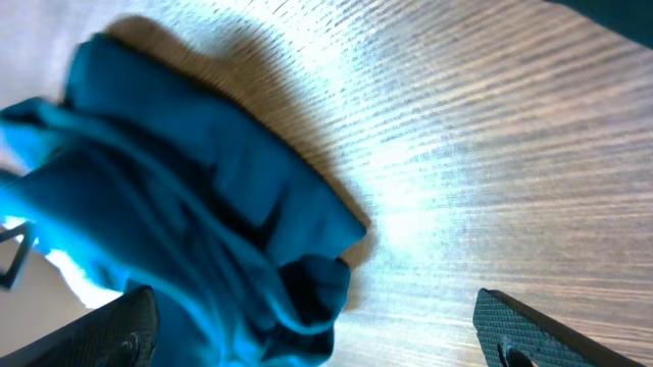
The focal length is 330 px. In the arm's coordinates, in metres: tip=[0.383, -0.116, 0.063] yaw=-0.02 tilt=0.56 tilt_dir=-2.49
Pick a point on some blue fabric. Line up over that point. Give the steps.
Blue fabric: at (185, 207)
Going straight down, the gripper lands at: (398, 159)
Offset right in the image ≈ -0.097 m
Offset up in the image ≈ -0.039 m
Image right, in the arm's axes = (cos(yaw), sin(yaw)) = (cos(-0.02), sin(-0.02)) = (1.000, -0.020)
Image up, in the arm's axes = (-sin(yaw), cos(yaw)) = (0.020, 1.000)
Move = offset right × image right + offset up × image up = -0.097 × (1.000, -0.020) + (-0.039) × (0.020, 1.000) = (-0.098, -0.037) m
New position = tip + move = (0.383, -0.116) + (-0.098, -0.037) = (0.285, -0.153) m
Length of the move = √((-0.098)² + (-0.037)²) = 0.105 m
Lined up before moving (within 0.02 m)? 0.105 ≥ 0.02, so no
